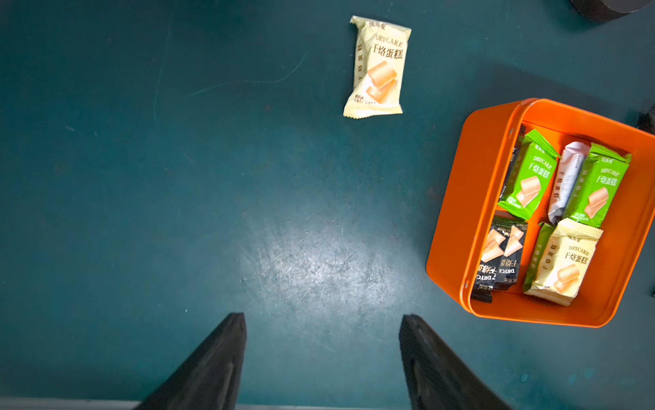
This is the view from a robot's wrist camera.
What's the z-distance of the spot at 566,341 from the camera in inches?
12.2 in.
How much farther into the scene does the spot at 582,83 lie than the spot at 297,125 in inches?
1.5 in.
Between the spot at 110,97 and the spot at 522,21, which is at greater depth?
The spot at 522,21.
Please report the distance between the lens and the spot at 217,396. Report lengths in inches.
2.8 in.
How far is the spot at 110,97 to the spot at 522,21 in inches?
15.0 in.
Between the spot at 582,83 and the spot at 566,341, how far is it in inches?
12.1 in.
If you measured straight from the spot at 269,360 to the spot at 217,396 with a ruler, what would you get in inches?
8.1 in.
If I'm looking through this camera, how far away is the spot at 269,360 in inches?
9.7 in.
